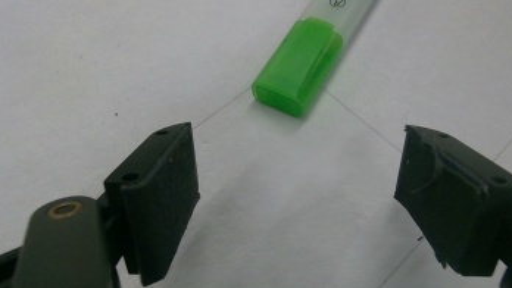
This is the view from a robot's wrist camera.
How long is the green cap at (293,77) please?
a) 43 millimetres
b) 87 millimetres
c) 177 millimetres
a)
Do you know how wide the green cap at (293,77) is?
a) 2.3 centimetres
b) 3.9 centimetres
a)
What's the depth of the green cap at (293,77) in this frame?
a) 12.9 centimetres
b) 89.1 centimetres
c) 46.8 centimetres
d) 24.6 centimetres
a)
